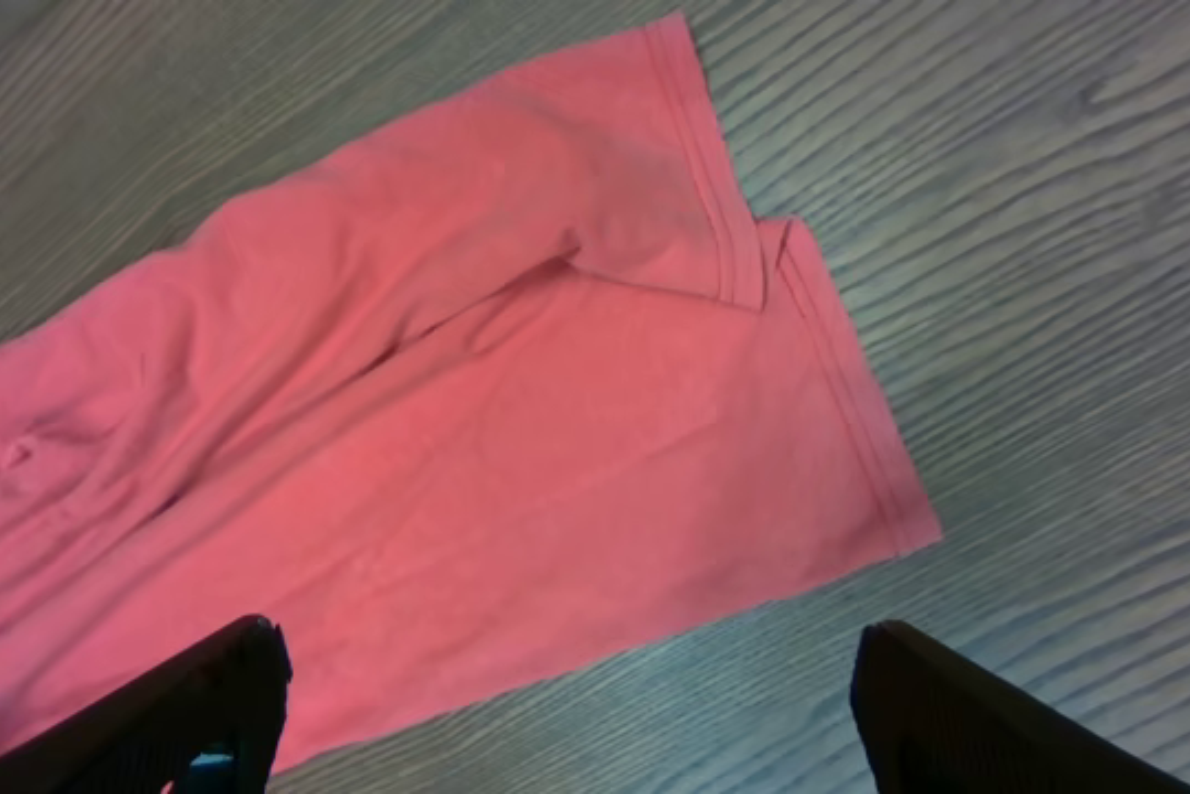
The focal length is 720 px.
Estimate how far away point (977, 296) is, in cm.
29.3
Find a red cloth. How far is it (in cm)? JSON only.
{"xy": [466, 420], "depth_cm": 34.1}
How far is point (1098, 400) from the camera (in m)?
0.281
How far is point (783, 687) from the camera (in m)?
0.309
